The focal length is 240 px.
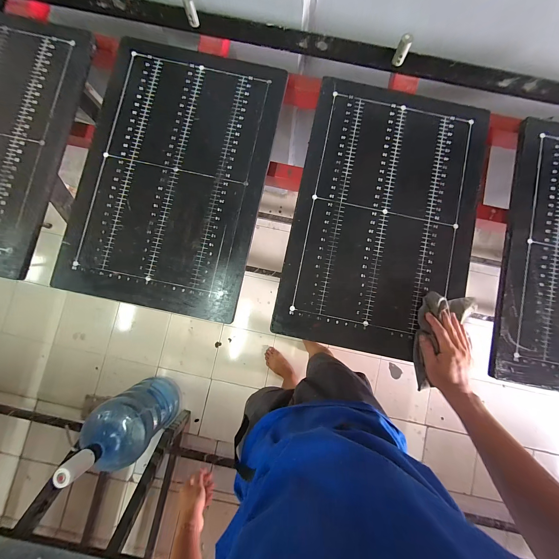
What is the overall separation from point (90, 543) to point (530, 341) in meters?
2.138

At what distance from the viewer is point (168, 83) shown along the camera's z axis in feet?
1.800

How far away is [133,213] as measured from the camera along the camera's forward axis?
523 mm

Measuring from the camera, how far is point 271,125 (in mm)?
541

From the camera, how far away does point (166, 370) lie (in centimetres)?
139.6

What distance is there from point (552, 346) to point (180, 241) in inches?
32.86

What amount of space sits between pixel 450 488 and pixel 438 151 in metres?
1.685

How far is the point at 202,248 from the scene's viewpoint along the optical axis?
51.4 centimetres

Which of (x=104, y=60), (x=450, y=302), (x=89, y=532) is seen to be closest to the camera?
(x=450, y=302)

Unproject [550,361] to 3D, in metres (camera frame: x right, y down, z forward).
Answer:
(0.578, 0.175, 0.507)

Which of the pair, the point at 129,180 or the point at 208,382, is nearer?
the point at 129,180

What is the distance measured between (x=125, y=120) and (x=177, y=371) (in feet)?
4.159

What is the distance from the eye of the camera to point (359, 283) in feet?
1.682

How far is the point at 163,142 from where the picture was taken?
53.5cm

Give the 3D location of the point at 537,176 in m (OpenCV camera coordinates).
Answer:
(0.591, -0.236, 0.544)

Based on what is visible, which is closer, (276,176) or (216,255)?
(216,255)

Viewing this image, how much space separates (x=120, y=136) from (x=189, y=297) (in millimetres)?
393

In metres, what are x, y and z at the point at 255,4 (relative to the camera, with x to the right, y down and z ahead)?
(-0.056, -0.644, 0.557)

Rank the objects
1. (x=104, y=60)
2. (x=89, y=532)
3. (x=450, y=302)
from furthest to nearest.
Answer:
(x=89, y=532) > (x=104, y=60) > (x=450, y=302)

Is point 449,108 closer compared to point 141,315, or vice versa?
point 449,108

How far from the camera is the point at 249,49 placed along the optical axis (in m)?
0.630

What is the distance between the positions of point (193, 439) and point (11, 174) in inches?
55.21

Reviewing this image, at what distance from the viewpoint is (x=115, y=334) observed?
1451 millimetres
